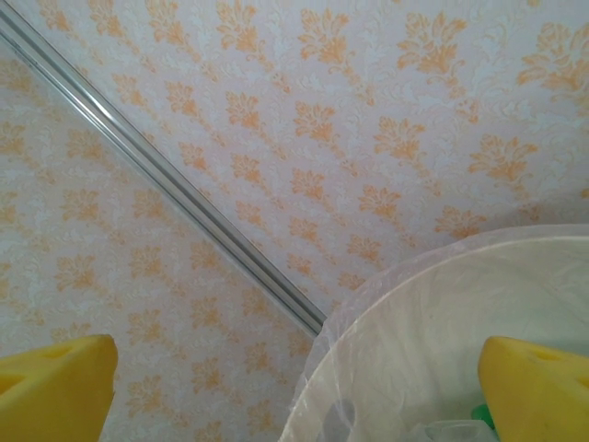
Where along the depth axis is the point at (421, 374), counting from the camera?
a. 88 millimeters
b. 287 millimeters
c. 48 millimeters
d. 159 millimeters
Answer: b
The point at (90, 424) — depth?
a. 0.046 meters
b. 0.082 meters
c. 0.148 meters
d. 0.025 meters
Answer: b
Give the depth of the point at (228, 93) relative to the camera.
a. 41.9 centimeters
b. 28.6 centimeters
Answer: a
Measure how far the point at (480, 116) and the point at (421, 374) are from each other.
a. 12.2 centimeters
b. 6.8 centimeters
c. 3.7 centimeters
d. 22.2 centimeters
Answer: d
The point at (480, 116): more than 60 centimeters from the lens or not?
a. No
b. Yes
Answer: a
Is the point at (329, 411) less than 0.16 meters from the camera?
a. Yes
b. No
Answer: b
